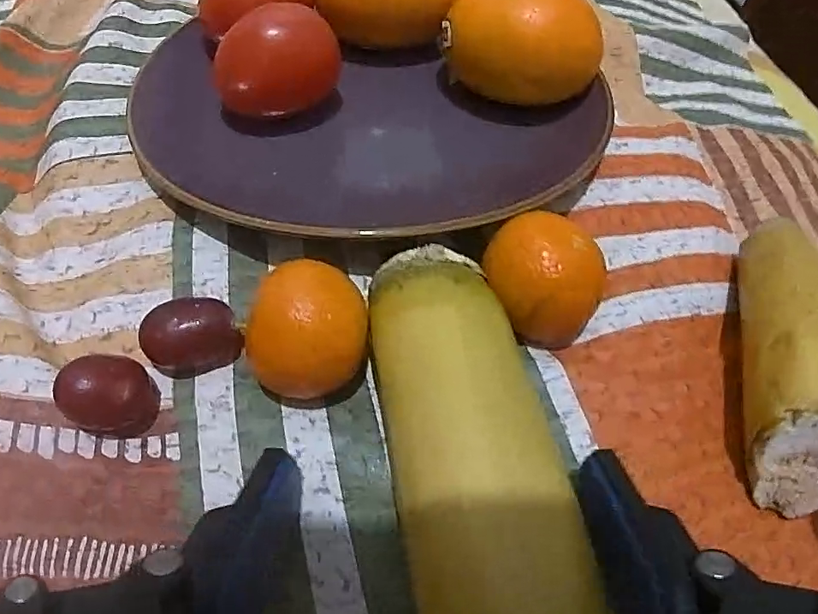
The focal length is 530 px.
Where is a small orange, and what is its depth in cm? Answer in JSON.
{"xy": [548, 271], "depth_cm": 13.6}
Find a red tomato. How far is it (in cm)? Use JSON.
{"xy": [276, 62], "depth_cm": 15.5}
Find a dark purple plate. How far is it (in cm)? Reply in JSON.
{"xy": [400, 152], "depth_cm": 17.9}
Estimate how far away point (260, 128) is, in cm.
17.6
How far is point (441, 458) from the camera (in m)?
0.099
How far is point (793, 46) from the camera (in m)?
1.456
